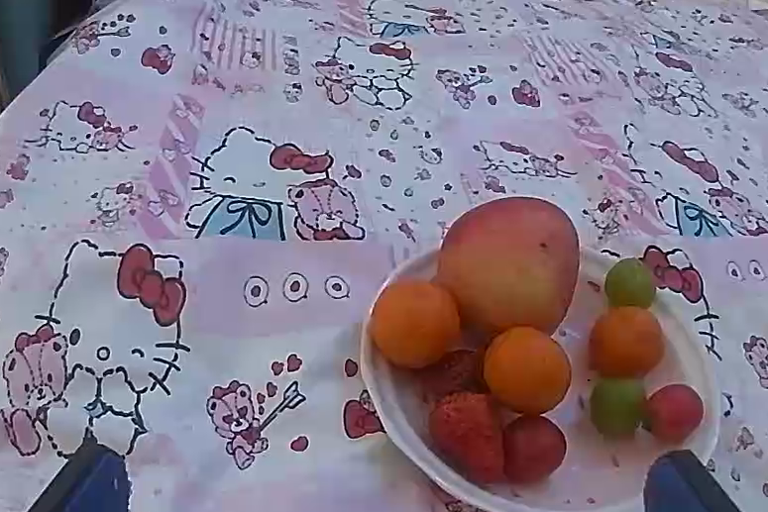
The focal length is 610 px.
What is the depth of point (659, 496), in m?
0.10
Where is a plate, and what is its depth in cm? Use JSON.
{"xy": [598, 488], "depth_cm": 27.5}
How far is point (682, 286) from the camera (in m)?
0.37
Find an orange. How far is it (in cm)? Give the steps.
Location: (526, 362)
Endpoints: (487, 350), (567, 390)
Span in the image = √((567 − 487)² + (390 − 350)²) = 89 px
True span ≈ 4.3 cm
Distance from the camera = focal length × true span / span in the image = 610 × 4.3 / 89 = 29.5 cm
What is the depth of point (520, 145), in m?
0.48
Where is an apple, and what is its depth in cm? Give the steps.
Location: (509, 260)
Endpoints: (437, 265), (578, 265)
Span in the image = 578 − 437 = 141 px
True span ≈ 7.2 cm
Distance from the camera = focal length × true span / span in the image = 610 × 7.2 / 141 = 31.1 cm
